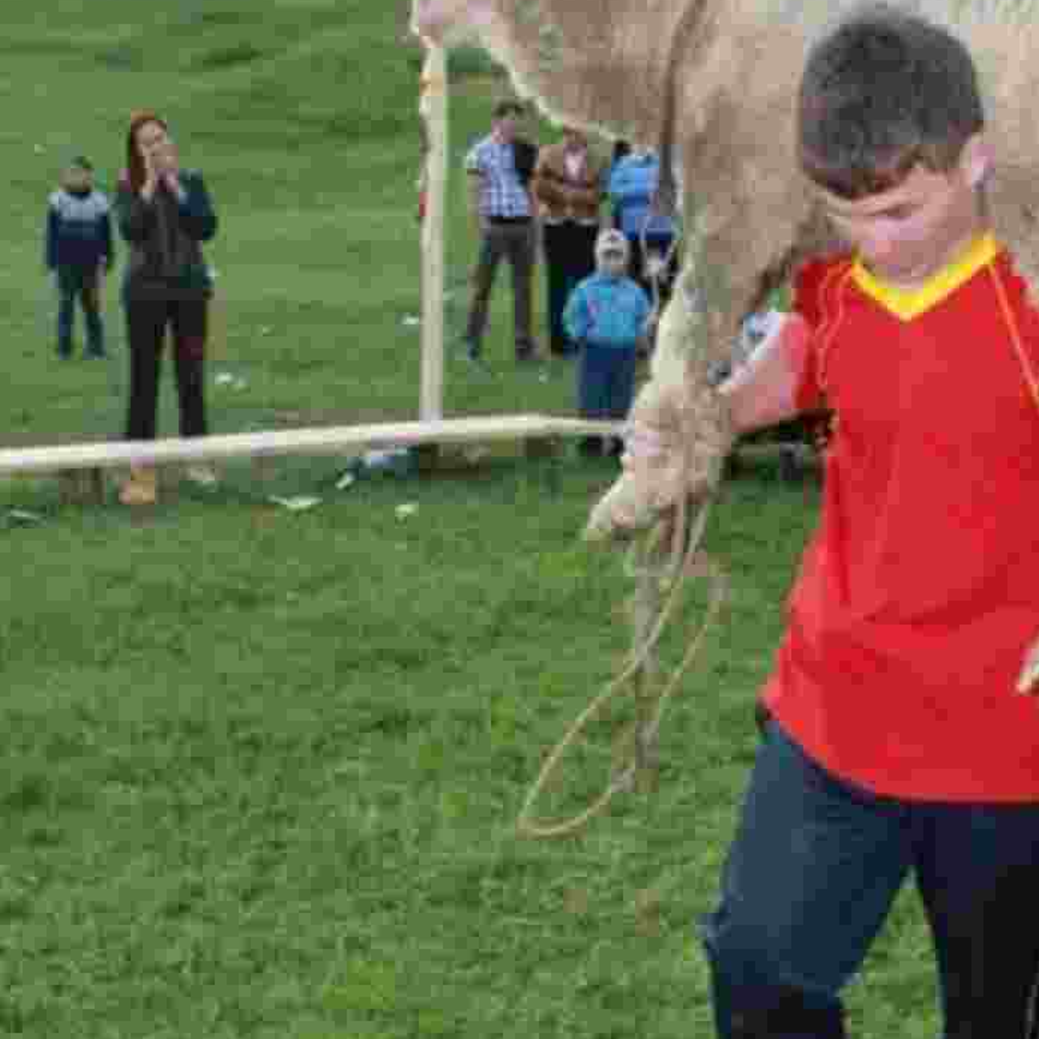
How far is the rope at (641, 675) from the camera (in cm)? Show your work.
Edges: (710, 498), (563, 837)
True span ≈ 42.6 cm
Span in the image = √((710 − 563)² + (837 − 498)²) = 369 px
Focal length ≈ 2230 px
Distance = focal length × true span ÷ span in the image = 2230 × 42.6 ÷ 369 = 257.4 cm
